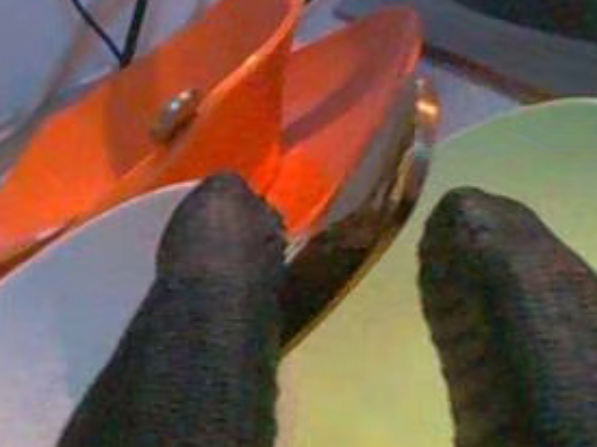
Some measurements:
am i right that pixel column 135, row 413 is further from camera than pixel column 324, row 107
No
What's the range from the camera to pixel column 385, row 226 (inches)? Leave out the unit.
4.1
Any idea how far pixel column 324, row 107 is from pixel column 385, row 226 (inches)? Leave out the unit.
11.3
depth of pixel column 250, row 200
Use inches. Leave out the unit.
3.8
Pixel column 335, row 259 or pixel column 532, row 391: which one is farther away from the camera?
pixel column 335, row 259
